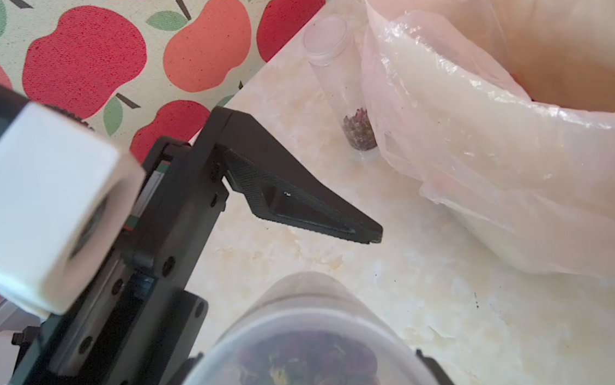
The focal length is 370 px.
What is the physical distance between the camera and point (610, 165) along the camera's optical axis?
16.0 centimetres

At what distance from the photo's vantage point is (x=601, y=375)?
1.056ft

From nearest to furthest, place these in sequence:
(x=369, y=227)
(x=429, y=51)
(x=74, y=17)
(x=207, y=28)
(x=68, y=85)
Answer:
(x=369, y=227) < (x=429, y=51) < (x=74, y=17) < (x=68, y=85) < (x=207, y=28)

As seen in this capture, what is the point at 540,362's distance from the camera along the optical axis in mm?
341

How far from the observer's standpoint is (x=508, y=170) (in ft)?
0.63

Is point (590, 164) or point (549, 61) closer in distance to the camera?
point (590, 164)

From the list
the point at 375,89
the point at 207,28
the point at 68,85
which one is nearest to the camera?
the point at 375,89

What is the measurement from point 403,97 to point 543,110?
0.08 m

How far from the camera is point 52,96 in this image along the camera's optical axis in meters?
0.55

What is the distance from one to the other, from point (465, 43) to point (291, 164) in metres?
0.13

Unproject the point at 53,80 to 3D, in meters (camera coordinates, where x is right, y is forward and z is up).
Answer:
(-0.385, 0.543, 0.159)

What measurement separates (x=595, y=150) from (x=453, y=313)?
26.3cm

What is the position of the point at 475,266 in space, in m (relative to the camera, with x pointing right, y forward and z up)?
(0.179, 0.396, -0.072)

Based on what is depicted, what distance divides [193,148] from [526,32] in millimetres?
381

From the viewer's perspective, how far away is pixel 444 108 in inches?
8.16

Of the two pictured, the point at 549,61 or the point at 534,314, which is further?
the point at 549,61

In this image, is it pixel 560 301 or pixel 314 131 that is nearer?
pixel 560 301

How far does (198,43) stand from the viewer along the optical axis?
0.65 m

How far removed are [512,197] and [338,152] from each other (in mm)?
352

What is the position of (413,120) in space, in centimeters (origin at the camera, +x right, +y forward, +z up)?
(6.6, 22.6, 4.2)

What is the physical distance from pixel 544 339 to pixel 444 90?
0.27 meters

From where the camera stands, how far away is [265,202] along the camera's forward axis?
0.508ft

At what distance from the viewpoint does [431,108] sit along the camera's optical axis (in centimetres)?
21.7
